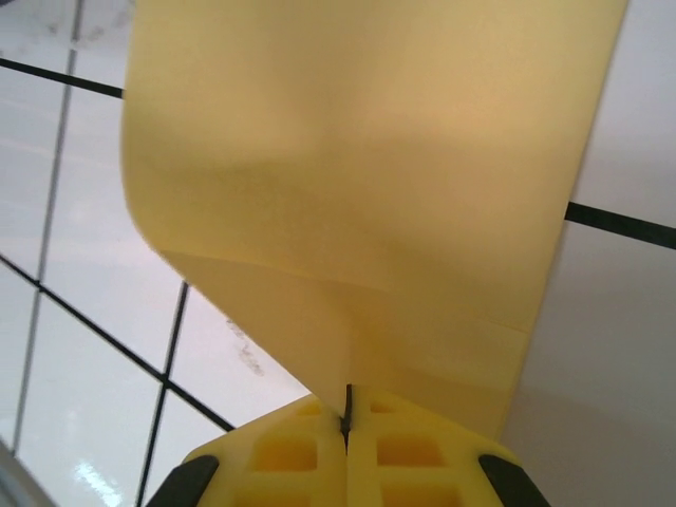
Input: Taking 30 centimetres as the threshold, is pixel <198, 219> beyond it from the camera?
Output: no
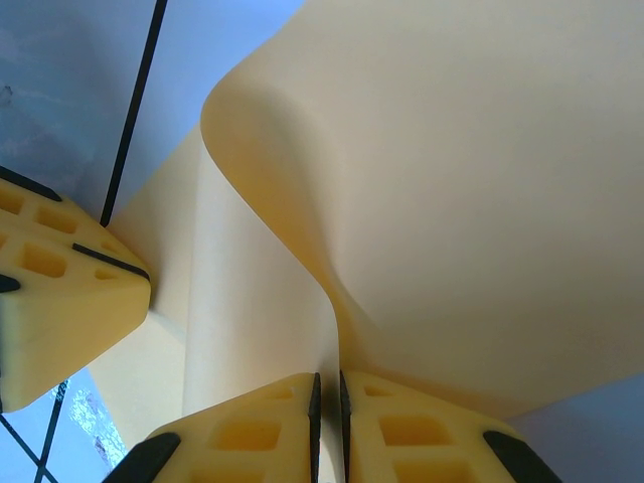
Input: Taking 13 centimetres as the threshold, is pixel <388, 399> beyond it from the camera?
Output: no
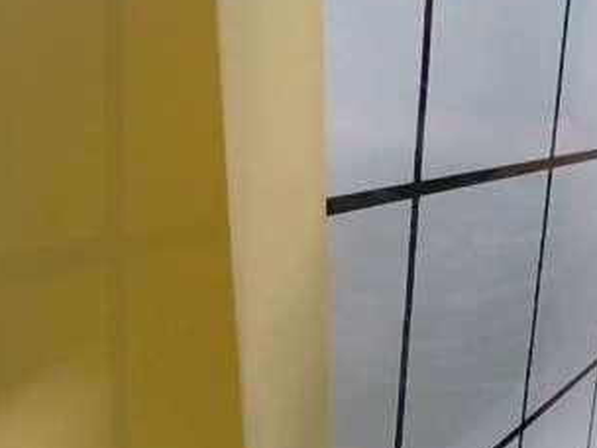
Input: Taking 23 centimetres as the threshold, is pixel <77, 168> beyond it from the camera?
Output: no
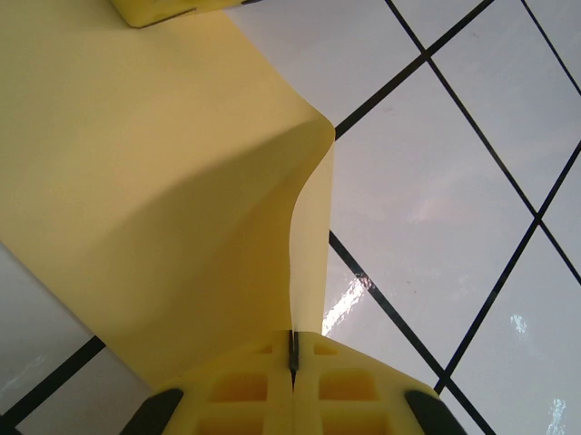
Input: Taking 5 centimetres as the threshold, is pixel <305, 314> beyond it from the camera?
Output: yes
